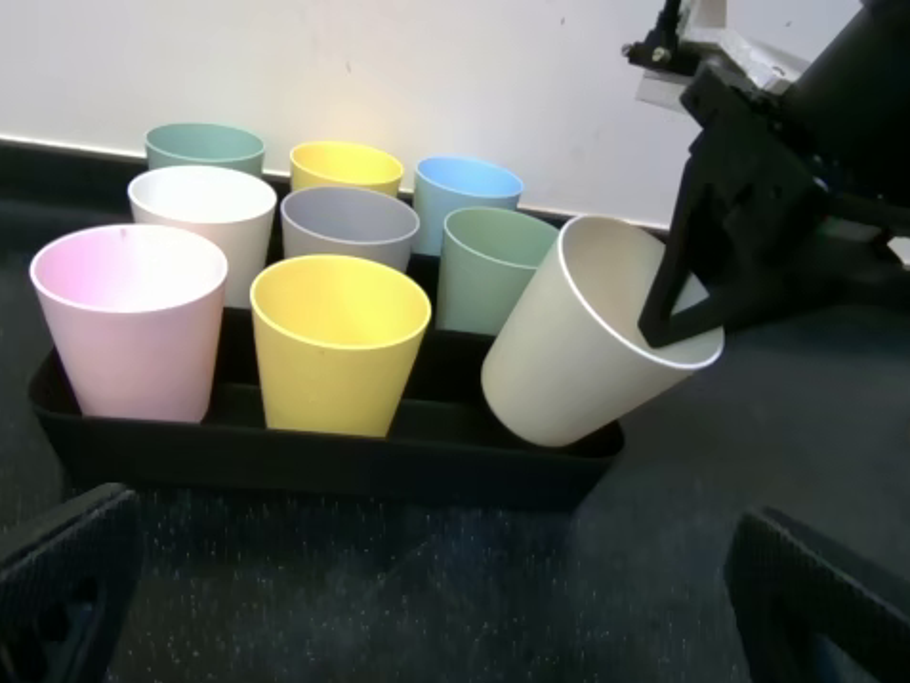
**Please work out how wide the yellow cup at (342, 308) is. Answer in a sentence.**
The real width of the yellow cup at (342, 308) is roughly 2.5 inches.

